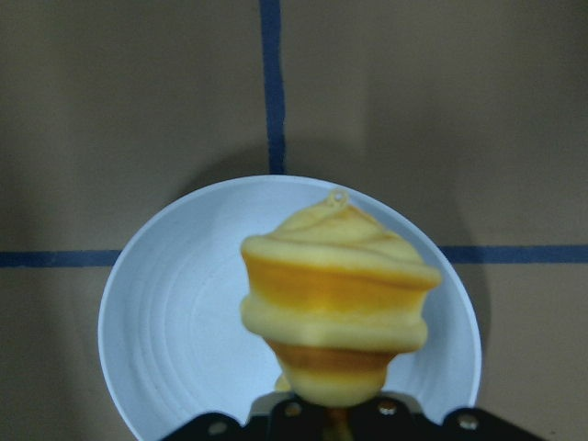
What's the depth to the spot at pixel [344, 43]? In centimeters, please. 20.8 cm.
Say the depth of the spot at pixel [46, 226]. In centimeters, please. 25.3 cm.
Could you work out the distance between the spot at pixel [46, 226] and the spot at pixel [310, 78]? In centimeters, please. 17.6 cm.
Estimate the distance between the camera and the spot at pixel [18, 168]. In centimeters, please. 24.5 cm.
